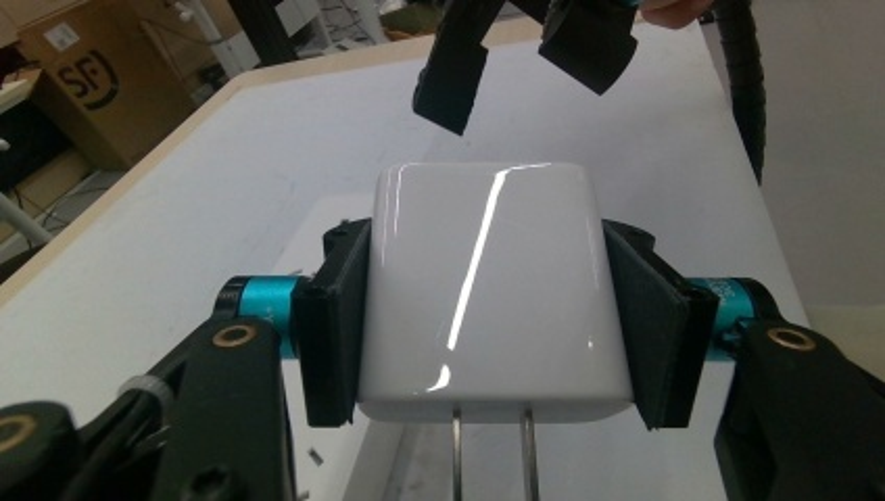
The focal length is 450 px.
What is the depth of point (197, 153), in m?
0.450
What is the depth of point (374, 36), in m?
2.213
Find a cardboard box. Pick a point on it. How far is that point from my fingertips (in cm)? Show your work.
Where the fingertips would meet: pixel (481, 280), depth ≈ 11.4 cm
Cardboard box: pixel (90, 84), depth ≈ 202.6 cm
Forward = object depth - fingertip depth = 202.6 - 11.4 = 191.2 cm
Right of the fingertips ≈ -159.8 cm
Down from the fingertips ≈ -75.7 cm
Straight-line distance = sqrt(forward^2 + right^2 + down^2) = sqrt(191.2^2 + (-159.8)^2 + (-75.7)^2) = 260.4 cm
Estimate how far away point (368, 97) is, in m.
0.436
